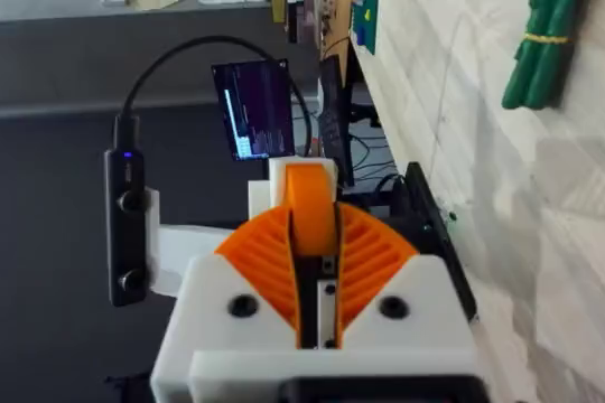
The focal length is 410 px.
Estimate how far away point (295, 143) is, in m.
2.46
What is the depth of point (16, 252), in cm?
232.6
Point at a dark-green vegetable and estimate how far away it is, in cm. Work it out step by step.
Pixel: (539, 50)
Endpoints: (517, 47), (568, 61)
Apparent size = sqrt((568 - 517)^2 + (61 - 47)^2) = 53 px
Real size ≈ 3.1 cm
Distance = focal length * real size / apparent size = 410 * 3.1 / 53 = 24.0 cm
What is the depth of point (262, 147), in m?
2.44
